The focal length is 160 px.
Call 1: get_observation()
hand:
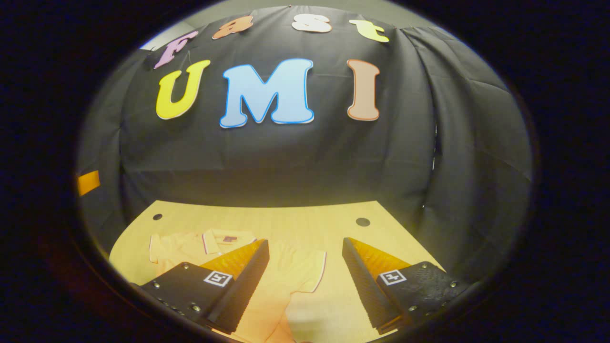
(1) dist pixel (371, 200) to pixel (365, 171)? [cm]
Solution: 17.4
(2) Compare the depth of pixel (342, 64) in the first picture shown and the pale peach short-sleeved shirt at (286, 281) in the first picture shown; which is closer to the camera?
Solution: pale peach short-sleeved shirt at (286, 281) in the first picture shown
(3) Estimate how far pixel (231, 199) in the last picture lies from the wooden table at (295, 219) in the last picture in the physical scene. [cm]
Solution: 30.2
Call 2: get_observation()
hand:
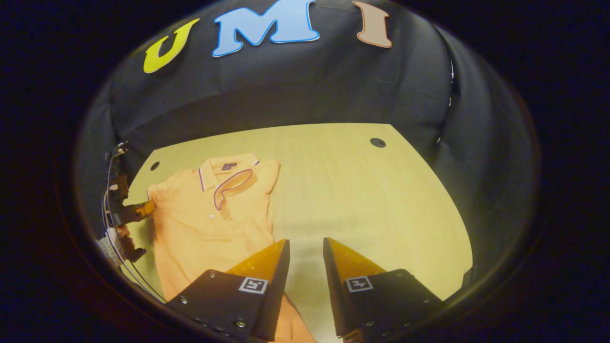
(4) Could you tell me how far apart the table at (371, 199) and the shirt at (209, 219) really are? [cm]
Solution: 35.6
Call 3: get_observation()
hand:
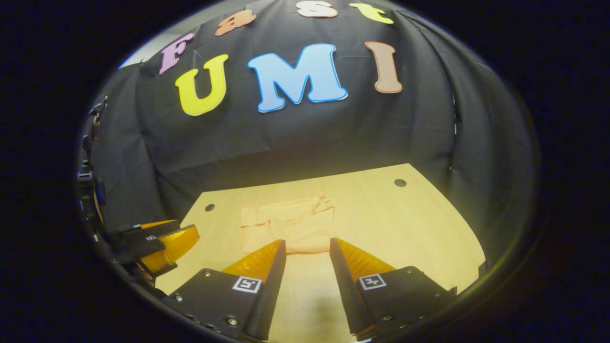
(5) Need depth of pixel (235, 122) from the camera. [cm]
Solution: 57.1
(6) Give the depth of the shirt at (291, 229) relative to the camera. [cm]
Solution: 44.6
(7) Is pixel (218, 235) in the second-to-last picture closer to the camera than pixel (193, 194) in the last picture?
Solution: yes
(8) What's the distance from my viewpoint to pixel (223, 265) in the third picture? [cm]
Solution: 33.7
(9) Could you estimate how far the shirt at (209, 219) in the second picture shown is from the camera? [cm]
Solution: 27.2
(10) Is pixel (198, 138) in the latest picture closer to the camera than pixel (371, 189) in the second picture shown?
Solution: no
